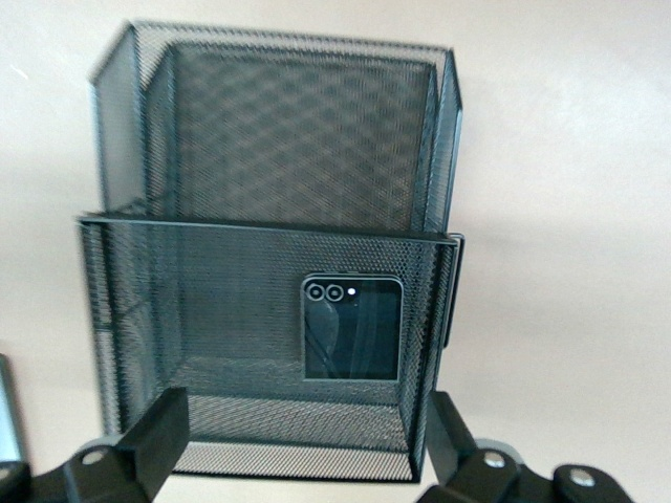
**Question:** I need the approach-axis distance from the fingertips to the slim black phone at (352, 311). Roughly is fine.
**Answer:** Roughly 13 cm

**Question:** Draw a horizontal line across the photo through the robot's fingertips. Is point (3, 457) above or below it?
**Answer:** Below

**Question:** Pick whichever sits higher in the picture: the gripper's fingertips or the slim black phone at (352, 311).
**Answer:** The slim black phone at (352, 311)

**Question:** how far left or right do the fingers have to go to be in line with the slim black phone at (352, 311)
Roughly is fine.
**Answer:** Right by 2 cm

